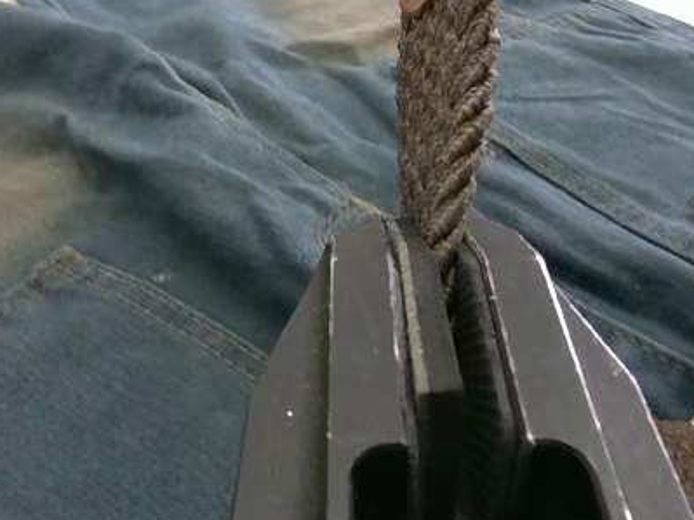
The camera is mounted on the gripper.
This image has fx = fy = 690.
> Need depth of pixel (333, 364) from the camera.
I'd say 64 mm.
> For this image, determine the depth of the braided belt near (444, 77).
About 84 mm.
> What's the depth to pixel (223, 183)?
I'd estimate 249 mm.
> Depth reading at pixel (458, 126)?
I'd estimate 77 mm.
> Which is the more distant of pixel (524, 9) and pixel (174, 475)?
Pixel (524, 9) is the more distant one.
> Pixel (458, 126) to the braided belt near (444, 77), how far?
It comes to 10 mm.
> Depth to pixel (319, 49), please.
353 mm or so.
